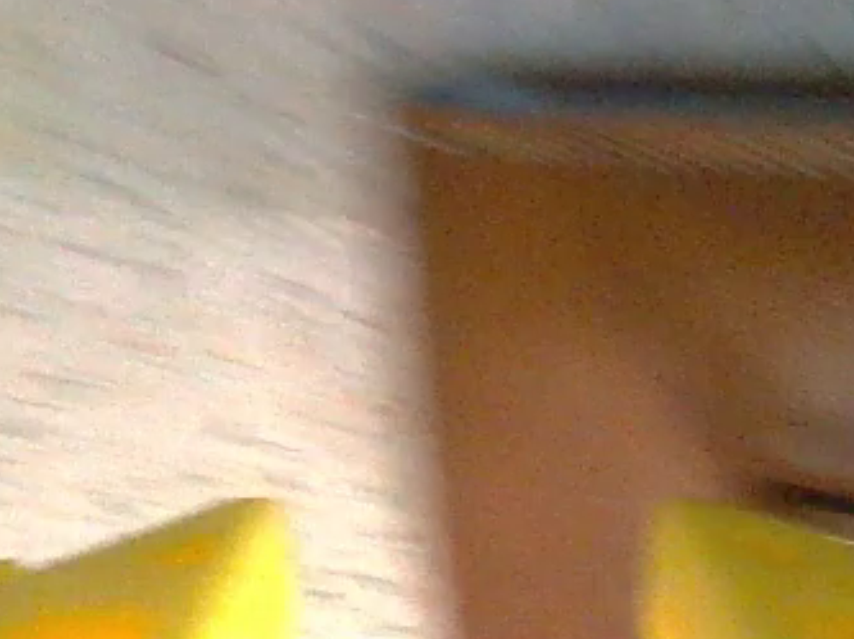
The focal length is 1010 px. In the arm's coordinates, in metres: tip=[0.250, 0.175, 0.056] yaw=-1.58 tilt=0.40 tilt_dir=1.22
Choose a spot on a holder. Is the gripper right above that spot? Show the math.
Holder: at (757, 319)
Spot straight below the gripper: (582, 347)
Offset right in the image ≈ 0.021 m
Offset up in the image ≈ 0.007 m
Image right, in the arm's axes = (cos(yaw), sin(yaw)) = (cos(-1.58), sin(-1.58)) = (-0.009, -1.000)
Image up, in the arm's axes = (-sin(yaw), cos(yaw)) = (1.000, -0.009)
Move = offset right × image right + offset up × image up = 0.021 × (-0.009, -1.000) + 0.007 × (1.000, -0.009) = (0.007, -0.021) m
New position = tip + move = (0.250, 0.175) + (0.007, -0.021) = (0.257, 0.154) m
Length of the move = √(0.007² + (-0.021)²) = 0.022 m
Lined up (within 0.02 m)? 0.022 ≥ 0.02, so no
